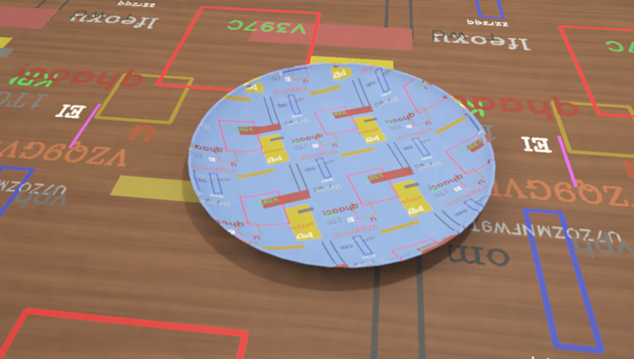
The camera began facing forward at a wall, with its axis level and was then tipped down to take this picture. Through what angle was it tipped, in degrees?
45
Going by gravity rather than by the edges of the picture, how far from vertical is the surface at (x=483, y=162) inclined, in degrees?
59
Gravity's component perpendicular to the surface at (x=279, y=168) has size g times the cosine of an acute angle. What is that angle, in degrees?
0
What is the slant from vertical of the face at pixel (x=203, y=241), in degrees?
90
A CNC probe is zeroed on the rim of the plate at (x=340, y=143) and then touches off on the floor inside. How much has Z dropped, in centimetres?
1.3
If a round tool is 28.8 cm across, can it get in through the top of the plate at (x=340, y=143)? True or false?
False.
